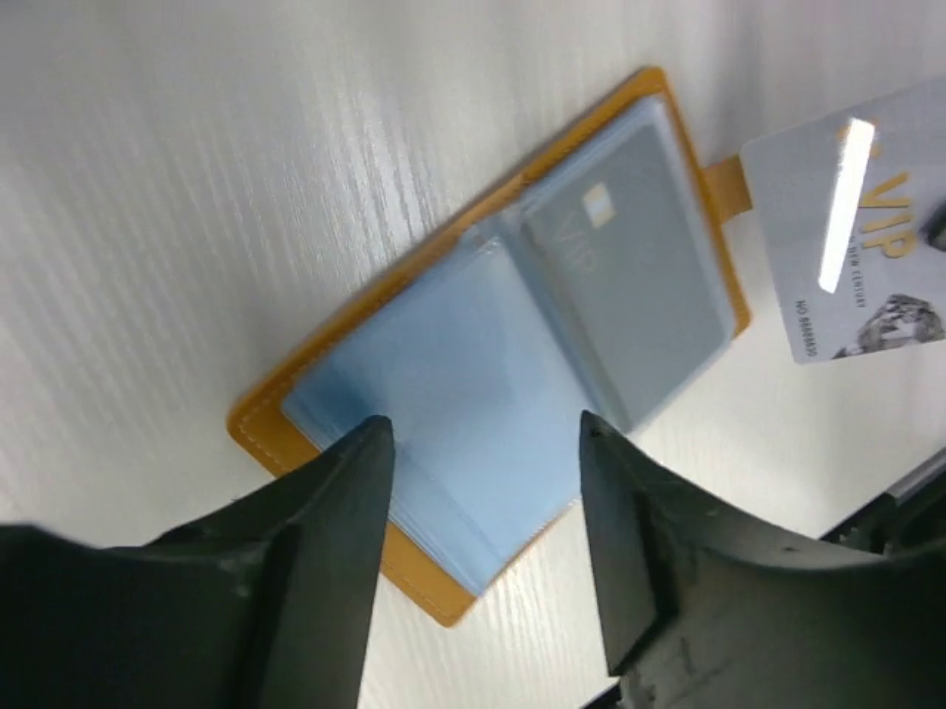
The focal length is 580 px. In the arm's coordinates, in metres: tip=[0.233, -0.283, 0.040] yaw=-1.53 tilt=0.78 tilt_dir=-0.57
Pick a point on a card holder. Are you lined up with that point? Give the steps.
Card holder: pixel (257, 424)
Going straight down, the gripper lands at: (456, 411)
Offset right in the image: about -0.052 m
Offset up in the image: about 0.003 m
Image right, in the arm's axes = (cos(yaw), sin(yaw)) = (cos(-1.53), sin(-1.53)) = (0.041, -0.999)
Image up, in the arm's axes = (-sin(yaw), cos(yaw)) = (0.999, 0.041)
Move = offset right * image right + offset up * image up = -0.052 * (0.041, -0.999) + 0.003 * (0.999, 0.041) = (0.001, 0.052) m
New position = tip + move = (0.233, -0.283) + (0.001, 0.052) = (0.234, -0.231) m
Distance to move = sqrt(0.001^2 + 0.052^2) = 0.052 m
Lined up (within 0.02 m)? 0.052 >= 0.02, so no
